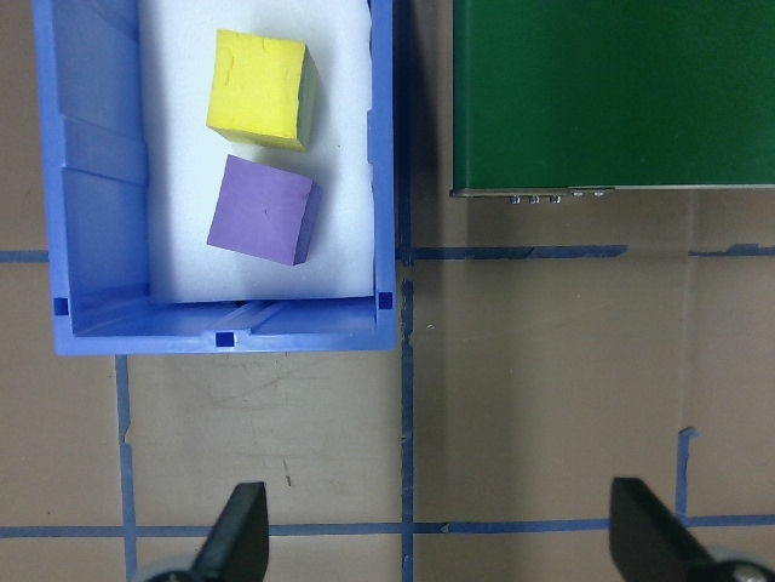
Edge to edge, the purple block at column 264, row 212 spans 6.1 cm.
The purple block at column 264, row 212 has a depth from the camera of 37.0 cm.
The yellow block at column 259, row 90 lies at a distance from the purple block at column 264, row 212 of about 7.8 cm.
